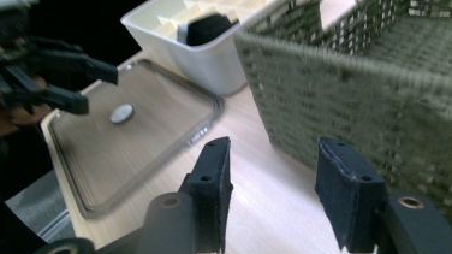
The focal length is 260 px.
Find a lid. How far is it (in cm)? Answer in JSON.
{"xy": [153, 113], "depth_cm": 36.7}
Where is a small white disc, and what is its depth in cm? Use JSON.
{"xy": [123, 112], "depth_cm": 38.6}
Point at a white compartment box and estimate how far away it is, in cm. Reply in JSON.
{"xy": [207, 63], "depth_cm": 29.8}
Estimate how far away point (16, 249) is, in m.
0.426
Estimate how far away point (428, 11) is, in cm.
31.0
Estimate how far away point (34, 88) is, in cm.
26.0
